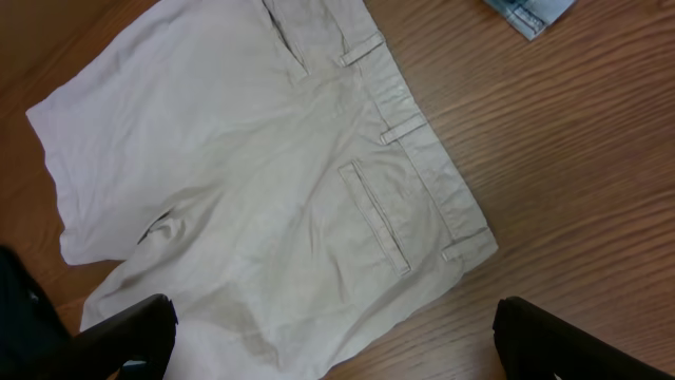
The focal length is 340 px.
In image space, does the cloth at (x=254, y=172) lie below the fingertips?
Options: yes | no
no
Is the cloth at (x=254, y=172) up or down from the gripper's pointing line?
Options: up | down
down
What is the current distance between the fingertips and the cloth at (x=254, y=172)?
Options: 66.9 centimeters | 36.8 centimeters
36.8 centimeters
